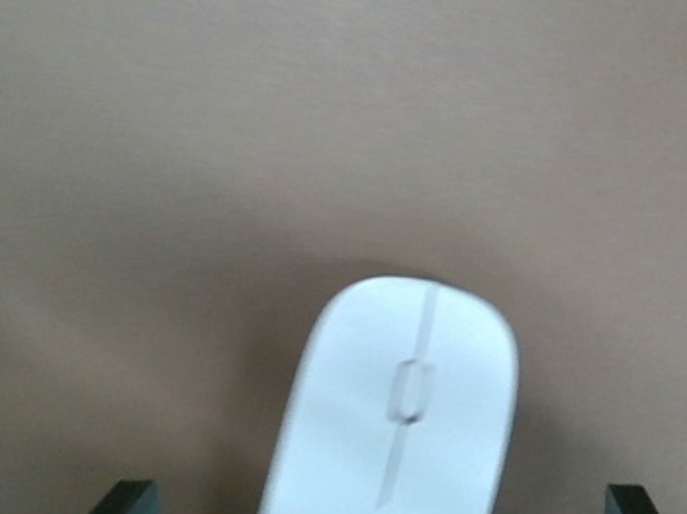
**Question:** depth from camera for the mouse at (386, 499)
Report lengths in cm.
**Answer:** 21.0

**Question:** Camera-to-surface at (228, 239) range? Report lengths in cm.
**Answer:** 21.8

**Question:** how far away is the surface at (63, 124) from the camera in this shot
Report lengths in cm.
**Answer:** 21.3

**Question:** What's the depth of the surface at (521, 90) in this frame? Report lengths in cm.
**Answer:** 20.8

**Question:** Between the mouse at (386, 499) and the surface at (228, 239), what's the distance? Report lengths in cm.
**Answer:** 8.4

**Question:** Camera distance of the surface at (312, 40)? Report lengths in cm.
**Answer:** 20.7

